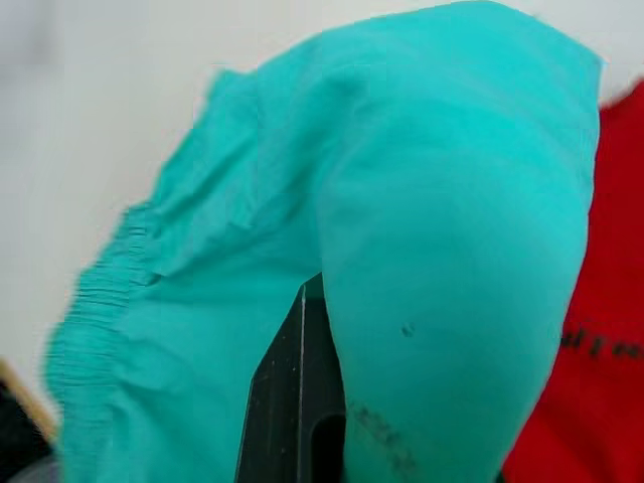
**From where this photo was taken, how far away is point <288, 403>? [cm]**
6.1 cm

**How far into the scene is point <615, 461>, counting from the camera? [cm]**
12.9 cm

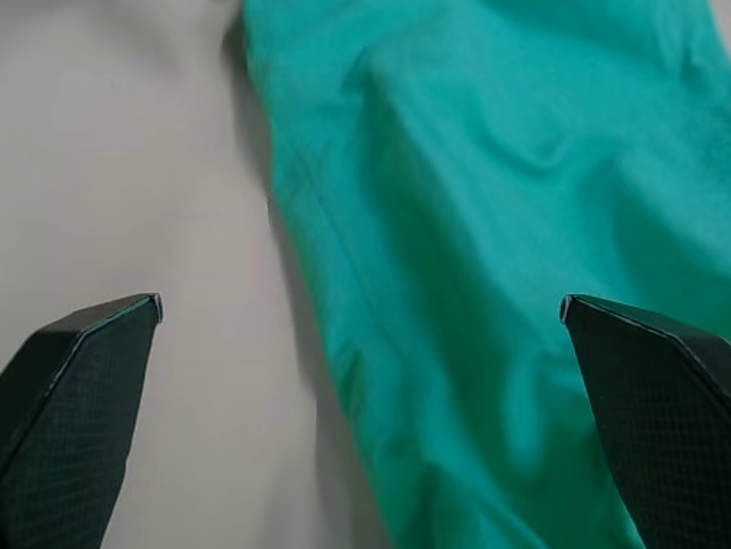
**From where this photo was taken, how far away is point <468, 216>? [cm]**
17.6 cm

**How far into the scene is the teal shorts at <522, 213>, counting from the camera? [cm]**
19.9 cm

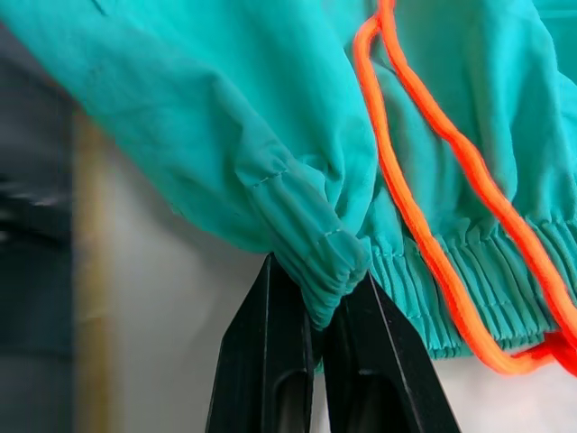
**From where this photo was taken, how far away is the orange drawstring at <407, 202>? [cm]**
9.5 cm

**How far into the scene is point <149, 115>, counting from the camera? [cm]**
9.1 cm

